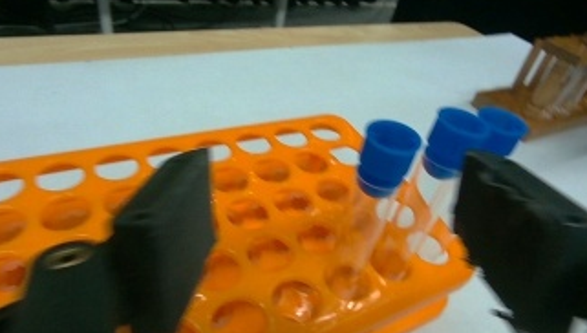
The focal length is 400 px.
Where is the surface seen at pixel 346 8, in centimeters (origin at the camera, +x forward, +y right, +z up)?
(255.6, 34.4, 102.5)

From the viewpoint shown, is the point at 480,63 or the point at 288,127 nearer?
the point at 288,127

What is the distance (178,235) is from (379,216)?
7.1 cm

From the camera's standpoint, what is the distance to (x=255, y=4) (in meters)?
2.280

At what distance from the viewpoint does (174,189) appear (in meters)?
0.079

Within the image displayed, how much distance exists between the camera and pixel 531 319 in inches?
2.74

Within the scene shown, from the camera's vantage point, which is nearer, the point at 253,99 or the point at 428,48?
the point at 253,99

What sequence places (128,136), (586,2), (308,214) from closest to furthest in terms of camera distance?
(308,214) < (128,136) < (586,2)

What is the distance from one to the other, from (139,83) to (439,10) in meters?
1.329

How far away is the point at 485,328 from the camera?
205mm

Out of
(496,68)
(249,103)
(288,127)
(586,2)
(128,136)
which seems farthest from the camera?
(586,2)

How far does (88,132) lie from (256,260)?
176 mm

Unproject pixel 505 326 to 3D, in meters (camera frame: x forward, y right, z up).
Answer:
(0.208, 0.112, -0.085)

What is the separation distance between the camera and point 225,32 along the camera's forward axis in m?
0.482

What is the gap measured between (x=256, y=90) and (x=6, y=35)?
169.8 cm

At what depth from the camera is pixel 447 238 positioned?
0.178 meters

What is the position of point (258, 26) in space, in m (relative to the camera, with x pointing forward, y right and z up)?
(2.062, -0.180, 0.728)

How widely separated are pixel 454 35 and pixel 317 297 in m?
0.597

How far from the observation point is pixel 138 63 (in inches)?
13.79

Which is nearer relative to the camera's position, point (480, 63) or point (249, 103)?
point (249, 103)

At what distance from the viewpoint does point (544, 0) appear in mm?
1089

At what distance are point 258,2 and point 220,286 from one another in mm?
2365

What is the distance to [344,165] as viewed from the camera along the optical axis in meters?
0.210
